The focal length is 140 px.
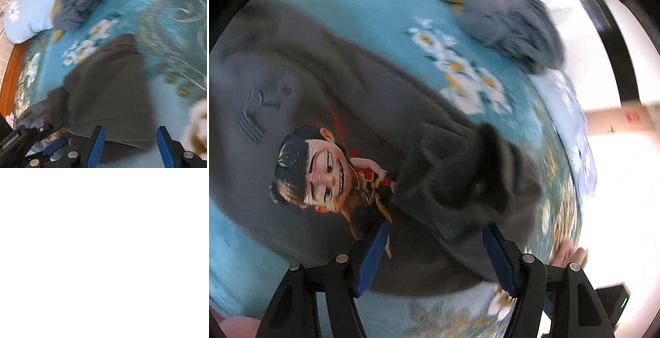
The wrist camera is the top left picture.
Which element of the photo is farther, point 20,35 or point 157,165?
point 20,35

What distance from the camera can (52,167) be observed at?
0.227 ft

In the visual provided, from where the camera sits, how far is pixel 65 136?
0.268 m

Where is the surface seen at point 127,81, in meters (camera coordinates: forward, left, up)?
(0.219, -0.039, 0.004)

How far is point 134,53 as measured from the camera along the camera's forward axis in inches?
9.43

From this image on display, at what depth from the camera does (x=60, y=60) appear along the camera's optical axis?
0.473 m

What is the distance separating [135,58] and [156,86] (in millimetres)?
66

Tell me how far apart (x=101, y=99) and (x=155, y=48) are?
130 mm

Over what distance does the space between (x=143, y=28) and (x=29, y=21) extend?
0.755 metres

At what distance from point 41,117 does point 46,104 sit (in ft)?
0.131

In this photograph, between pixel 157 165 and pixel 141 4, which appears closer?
pixel 157 165

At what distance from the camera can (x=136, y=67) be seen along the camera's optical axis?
226 mm

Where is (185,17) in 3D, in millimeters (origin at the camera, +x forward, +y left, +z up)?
(196, -145, 128)

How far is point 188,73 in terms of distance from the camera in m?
0.170

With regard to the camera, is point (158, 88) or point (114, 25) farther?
point (114, 25)

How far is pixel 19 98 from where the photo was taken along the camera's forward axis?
76.7 cm

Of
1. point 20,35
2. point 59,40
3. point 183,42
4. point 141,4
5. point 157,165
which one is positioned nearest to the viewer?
point 157,165

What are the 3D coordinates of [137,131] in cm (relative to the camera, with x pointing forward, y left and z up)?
(18.8, -5.0, -7.1)

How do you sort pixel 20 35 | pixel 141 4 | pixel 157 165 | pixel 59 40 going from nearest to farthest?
pixel 157 165 < pixel 141 4 < pixel 59 40 < pixel 20 35

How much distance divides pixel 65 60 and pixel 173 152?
1.424 feet

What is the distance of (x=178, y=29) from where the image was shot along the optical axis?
0.659 ft

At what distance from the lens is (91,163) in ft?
0.239

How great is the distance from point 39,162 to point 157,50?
0.229m
